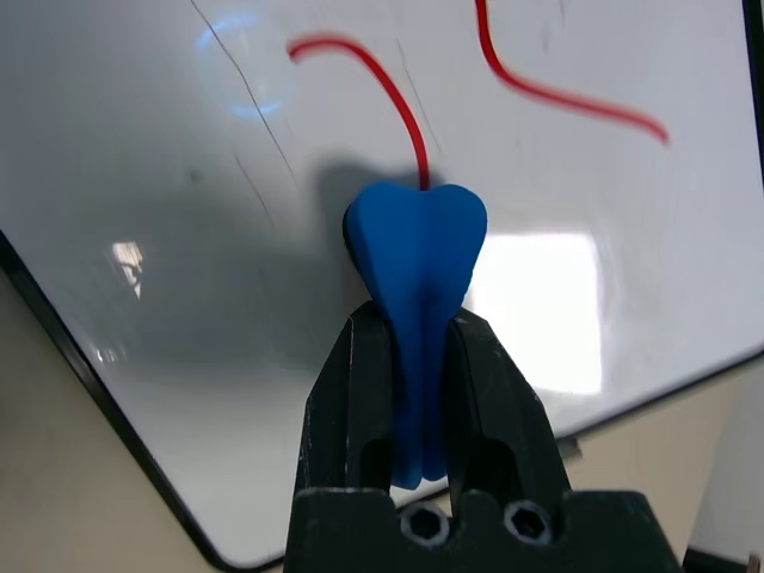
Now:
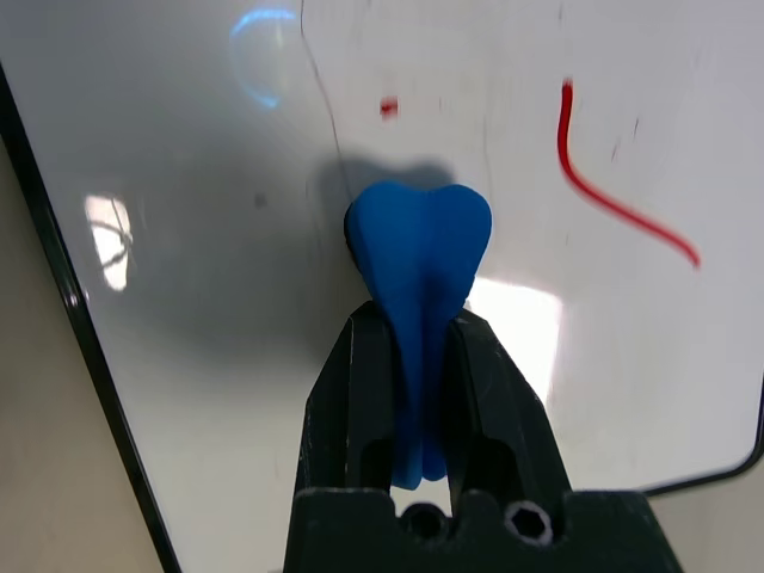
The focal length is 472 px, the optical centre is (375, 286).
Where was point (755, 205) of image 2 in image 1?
[715, 62]
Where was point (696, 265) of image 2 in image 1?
[664, 140]
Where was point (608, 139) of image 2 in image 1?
[536, 29]
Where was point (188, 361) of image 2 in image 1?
[173, 352]
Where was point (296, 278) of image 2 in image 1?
[255, 247]
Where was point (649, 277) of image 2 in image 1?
[619, 164]
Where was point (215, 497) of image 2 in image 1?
[235, 480]
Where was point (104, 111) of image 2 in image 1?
[26, 125]
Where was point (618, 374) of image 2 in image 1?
[612, 273]
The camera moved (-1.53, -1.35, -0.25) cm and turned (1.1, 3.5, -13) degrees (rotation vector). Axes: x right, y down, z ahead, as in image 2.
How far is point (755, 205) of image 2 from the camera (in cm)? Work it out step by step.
In image 1: (715, 62)
Lens distortion: small
With the camera's turn undone = (715, 62) rotated by (-1.1, -3.5, 13) degrees = (709, 157)
Shift in y = 157 - 205 = -48 px
Pixels from centre = 157 - 286 = -129 px
Depth = (focal length * move down - pixels from centre * move ahead) / shift = (472 * (-1.35) - (-129) * (-0.25)) / (-48) = (-637.2 - 32.25) / (-48) = -669.45 / (-48) = 13.9 cm
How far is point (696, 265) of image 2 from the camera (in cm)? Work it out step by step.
In image 1: (664, 140)
Lens distortion: small
With the camera's turn undone = (664, 140) rotated by (-1.1, -3.5, 13) degrees = (648, 217)
Shift in x = 648 - 696 = -48 px
Pixels from centre = 648 - 375 = 273 px
Depth = (focal length * move right - pixels from centre * move ahead) / shift = (472 * (-1.53) - 273 * (-0.25)) / (-48) = (-722.16 - (-68.25)) / (-48) = -653.91 / (-48) = 13.6 cm
